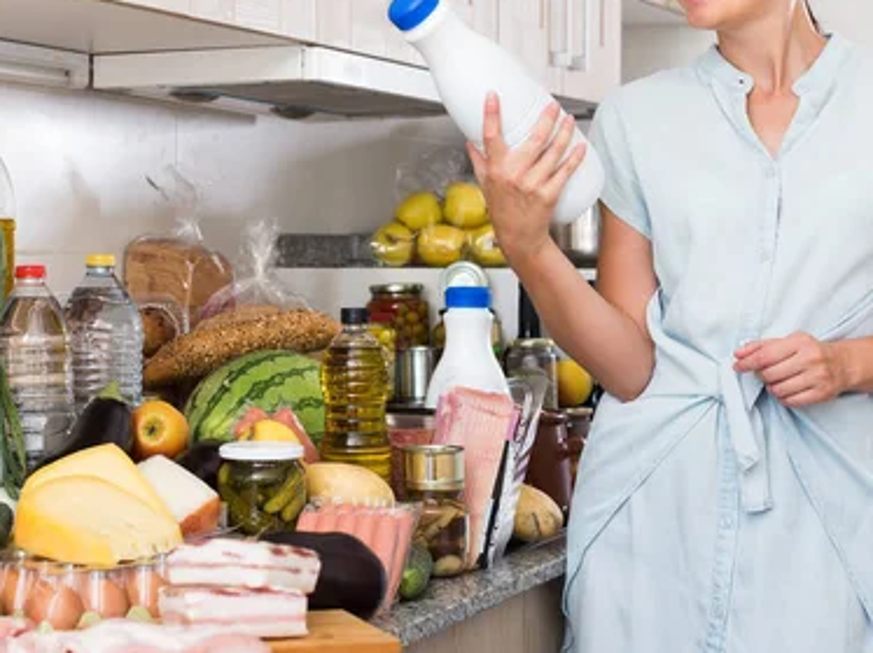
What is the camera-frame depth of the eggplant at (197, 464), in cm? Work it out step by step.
Edges: (212, 440), (212, 488)
True size across the view ≈ 5.5 cm
Size in the image = 488 - 440 = 48 px
Focal length ≈ 1640 px
Depth = focal length * true size / size in the image = 1640 * 5.5 / 48 = 187.9 cm
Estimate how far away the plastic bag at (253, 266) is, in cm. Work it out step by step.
Edges: (199, 324), (308, 307)
True size across the view ≈ 16.6 cm
Size in the image = sqrt((308 - 199)^2 + (324 - 307)^2) = 110 px
Depth = focal length * true size / size in the image = 1640 * 16.6 / 110 = 247.5 cm
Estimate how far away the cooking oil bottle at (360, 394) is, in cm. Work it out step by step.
Edges: (355, 307), (355, 465)
True size across the view ≈ 19.9 cm
Size in the image = 465 - 307 = 158 px
Depth = focal length * true size / size in the image = 1640 * 19.9 / 158 = 206.6 cm
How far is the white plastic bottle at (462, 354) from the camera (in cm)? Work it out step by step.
Edges: (486, 287), (429, 408)
True size across the view ≈ 17.3 cm
Size in the image = sqrt((486 - 429)^2 + (408 - 287)^2) = 134 px
Depth = focal length * true size / size in the image = 1640 * 17.3 / 134 = 211.7 cm
